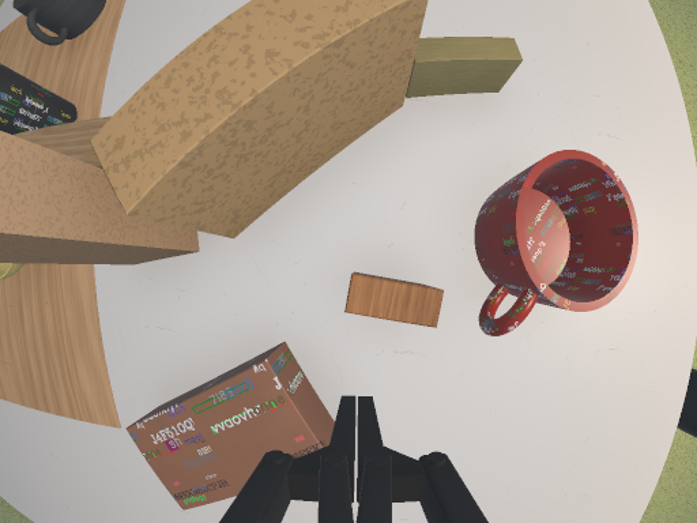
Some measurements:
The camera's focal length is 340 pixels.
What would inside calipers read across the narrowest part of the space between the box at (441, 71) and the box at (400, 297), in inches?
5.1

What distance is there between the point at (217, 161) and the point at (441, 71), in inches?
6.0

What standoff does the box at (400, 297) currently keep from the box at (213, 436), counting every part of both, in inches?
2.1

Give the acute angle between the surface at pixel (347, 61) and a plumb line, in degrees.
0

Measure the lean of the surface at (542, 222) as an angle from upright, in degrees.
90

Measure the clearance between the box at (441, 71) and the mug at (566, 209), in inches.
2.8

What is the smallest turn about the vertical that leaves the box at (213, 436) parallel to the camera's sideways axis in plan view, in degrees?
30

